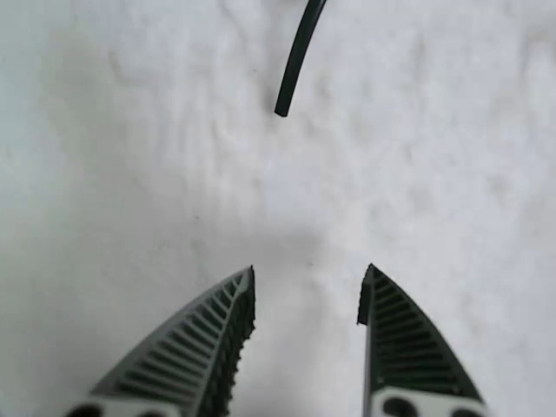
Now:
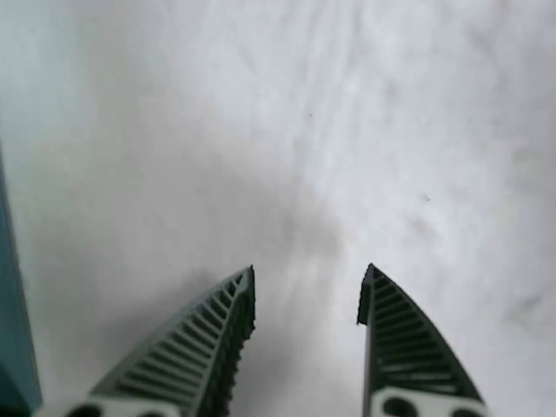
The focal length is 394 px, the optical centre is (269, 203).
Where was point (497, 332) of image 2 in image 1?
hidden
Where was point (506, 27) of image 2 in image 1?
[331, 107]
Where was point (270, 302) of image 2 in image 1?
hidden
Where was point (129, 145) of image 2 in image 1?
[62, 270]
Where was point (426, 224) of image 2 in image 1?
[321, 281]
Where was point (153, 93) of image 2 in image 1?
[71, 224]
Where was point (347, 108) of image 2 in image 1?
[227, 199]
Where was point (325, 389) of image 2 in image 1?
out of view
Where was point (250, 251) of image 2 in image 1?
hidden
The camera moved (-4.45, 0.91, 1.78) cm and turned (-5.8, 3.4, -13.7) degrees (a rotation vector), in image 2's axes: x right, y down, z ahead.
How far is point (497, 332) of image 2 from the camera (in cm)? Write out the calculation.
Match in image 1: hidden, so can't triangulate
Depth ≈ 12.8 cm
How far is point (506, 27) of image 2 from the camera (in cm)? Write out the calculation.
Match in image 1: (331, 107)
Lens distortion: small
Without the rotation = (331, 107) rotated by (5.8, -3.4, 13.7) degrees = (335, 80)
Disparity in x = 335 - 506 = -171 px
Pixels from centre = 335 - 269 = 66 px
Depth = (focal length × move right - pixels from centre × move ahead) / disparity = (394 × (-4.45) - 66 × 1.78) / (-171) = (-1753.3 - 117.48) / (-171) = -1870.78 / (-171) = 10.9 cm
